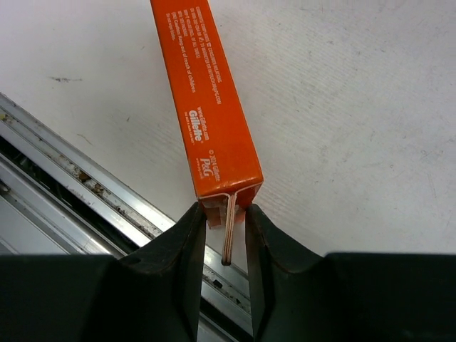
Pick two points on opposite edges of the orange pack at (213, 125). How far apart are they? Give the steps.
Real span ≈ 2.8 cm
Endpoints: (182, 134), (244, 118)
Span in the image = √((244 - 182)² + (134 - 118)²) = 64 px
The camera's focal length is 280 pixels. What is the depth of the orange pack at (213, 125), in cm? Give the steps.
Depth = focal length × real span / span in the image = 280 × 2.8 / 64 = 12.2 cm
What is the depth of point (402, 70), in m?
0.222
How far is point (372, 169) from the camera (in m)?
0.201
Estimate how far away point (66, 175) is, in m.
0.211
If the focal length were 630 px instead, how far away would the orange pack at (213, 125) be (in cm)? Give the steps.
Depth = focal length × real span / span in the image = 630 × 2.8 / 64 = 27.6 cm
